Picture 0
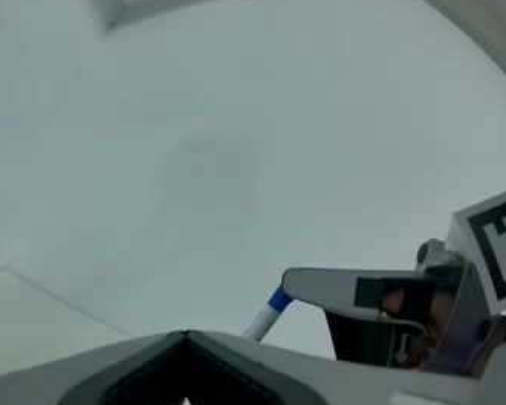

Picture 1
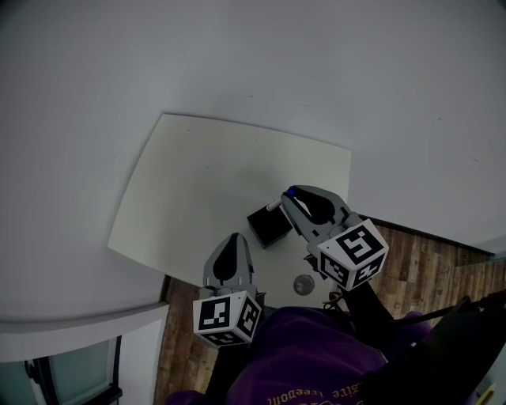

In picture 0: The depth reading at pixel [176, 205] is 53.8 cm.
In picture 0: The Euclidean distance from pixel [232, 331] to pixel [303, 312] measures 18.5 cm.
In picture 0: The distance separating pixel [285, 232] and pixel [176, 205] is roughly 27.8 cm.
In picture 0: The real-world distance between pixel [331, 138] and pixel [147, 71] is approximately 55.2 cm.
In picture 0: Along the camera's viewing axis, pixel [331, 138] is 65.6 cm out.
